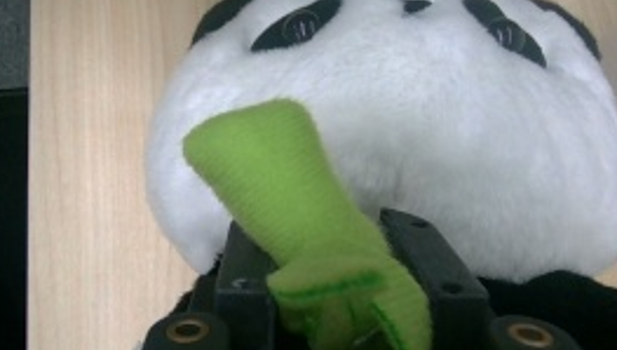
depth of the spot at (186, 346) ... 6.4 cm
the spot at (329, 332) depth value ... 7.6 cm
closest between the spot at (69, 167) and the spot at (392, 135) ... the spot at (392, 135)
distance camera to the spot at (71, 276) ... 19.3 cm
the spot at (186, 95) minus the spot at (268, 261) depth ... 2.9 cm
point-to-point distance the spot at (392, 135)–the spot at (71, 276) ... 15.2 cm
